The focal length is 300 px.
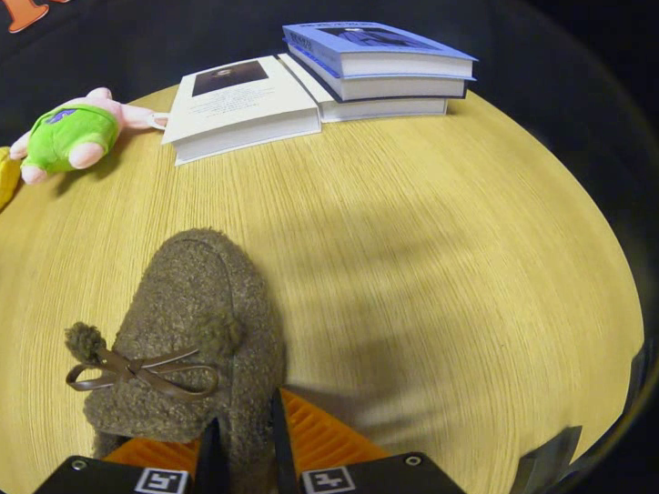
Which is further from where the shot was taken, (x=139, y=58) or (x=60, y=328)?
(x=139, y=58)

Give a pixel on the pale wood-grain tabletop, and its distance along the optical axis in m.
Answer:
[430,297], 0.194 m

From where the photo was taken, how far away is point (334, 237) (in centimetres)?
22.3

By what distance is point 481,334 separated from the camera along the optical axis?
17.8 cm

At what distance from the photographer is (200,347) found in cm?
11.7

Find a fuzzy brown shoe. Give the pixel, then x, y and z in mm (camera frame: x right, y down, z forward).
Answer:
(194, 342), at (-59, 50, 118)

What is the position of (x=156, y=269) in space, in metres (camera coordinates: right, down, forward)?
(-0.098, 0.014, 0.149)

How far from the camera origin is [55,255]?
0.736 ft

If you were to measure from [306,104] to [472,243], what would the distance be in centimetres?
21.9

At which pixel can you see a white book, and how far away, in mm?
(242, 105), 291 mm

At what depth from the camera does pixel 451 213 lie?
0.235m

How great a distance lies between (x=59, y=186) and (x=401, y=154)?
1.510 feet

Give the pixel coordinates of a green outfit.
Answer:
(74, 135)

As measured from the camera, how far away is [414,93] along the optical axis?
11.18 inches

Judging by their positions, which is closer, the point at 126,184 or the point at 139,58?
the point at 126,184

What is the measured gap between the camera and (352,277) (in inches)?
8.02

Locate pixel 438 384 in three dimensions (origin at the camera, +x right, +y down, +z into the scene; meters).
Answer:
(0.074, 0.092, 0.159)

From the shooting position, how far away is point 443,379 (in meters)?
0.161

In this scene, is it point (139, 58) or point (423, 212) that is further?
point (139, 58)

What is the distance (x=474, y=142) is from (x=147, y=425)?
38.7 cm

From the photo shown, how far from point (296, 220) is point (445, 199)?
130mm
